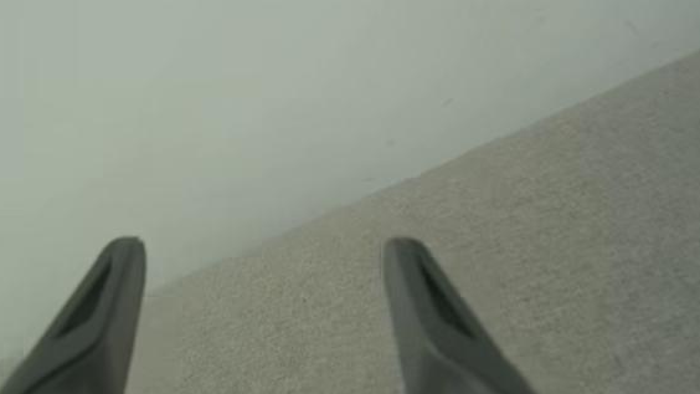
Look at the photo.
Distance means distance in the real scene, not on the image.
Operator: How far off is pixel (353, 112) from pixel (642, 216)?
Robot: 349 millimetres
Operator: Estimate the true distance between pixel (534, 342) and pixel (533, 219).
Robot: 91 millimetres
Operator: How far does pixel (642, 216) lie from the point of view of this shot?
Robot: 312 millimetres
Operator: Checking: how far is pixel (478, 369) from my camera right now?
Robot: 80 millimetres
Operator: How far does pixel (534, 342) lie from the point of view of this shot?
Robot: 277 millimetres
